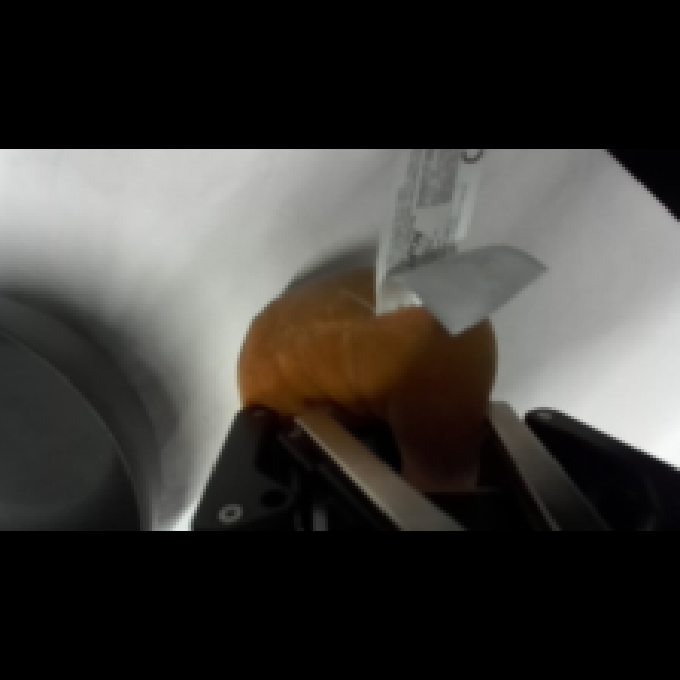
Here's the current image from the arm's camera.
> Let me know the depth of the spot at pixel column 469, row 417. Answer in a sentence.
From the lens, the spot at pixel column 469, row 417 is about 4.5 inches away.
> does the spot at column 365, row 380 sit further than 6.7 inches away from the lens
No.
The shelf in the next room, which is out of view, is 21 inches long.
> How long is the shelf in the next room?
The shelf is 21 inches long.
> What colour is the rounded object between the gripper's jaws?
It is orange-brown.
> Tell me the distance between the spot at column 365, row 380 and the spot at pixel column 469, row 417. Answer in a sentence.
Going straight from the spot at column 365, row 380 to the spot at pixel column 469, row 417 covers 1.3 inches.
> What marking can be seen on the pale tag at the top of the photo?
It has small dark printed text on it.
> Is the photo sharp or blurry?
Slightly blurry
